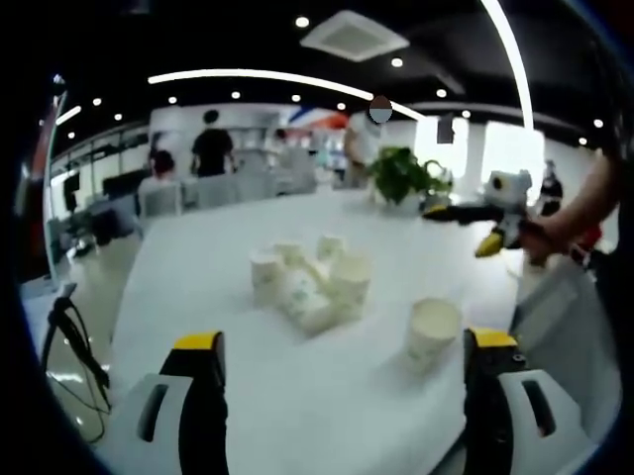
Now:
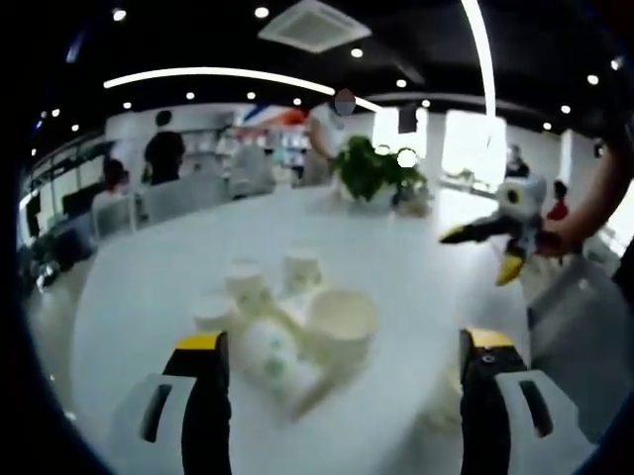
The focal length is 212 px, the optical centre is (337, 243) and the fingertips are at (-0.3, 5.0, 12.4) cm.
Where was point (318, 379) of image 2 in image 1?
[327, 305]
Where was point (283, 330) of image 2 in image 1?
[310, 276]
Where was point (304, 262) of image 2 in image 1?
[332, 240]
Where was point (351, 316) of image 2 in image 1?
[357, 270]
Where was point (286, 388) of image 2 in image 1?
[305, 309]
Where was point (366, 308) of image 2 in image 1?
[368, 267]
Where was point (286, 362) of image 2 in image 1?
[309, 293]
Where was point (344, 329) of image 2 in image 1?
[350, 275]
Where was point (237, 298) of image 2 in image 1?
[282, 255]
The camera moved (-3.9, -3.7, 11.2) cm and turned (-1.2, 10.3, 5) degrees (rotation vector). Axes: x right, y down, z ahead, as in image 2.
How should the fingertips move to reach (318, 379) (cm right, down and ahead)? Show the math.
Same point in image 1: (327, 305)
Lens distortion: too large to triangulate
Estimated depth: about 15.9 cm
Right of the camera: about -1.7 cm
Down from the camera: about 12.1 cm
Offset = (right, down, depth) - fingertips = (-1.7, 12.1, 15.9) - (-0.3, 5.0, 12.4) = (-1.4, 7.1, 3.5) cm
Between the fingers? no
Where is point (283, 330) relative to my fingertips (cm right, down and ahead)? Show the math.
Same point in image 1: (310, 276)
Lens distortion: too large to triangulate
Estimated depth: about 19.3 cm
Right of the camera: about -5.4 cm
Down from the camera: about 8.6 cm
Offset = (right, down, depth) - fingertips = (-5.4, 8.6, 19.3) - (-0.3, 5.0, 12.4) = (-5.1, 3.6, 6.9) cm
Between the fingers? no
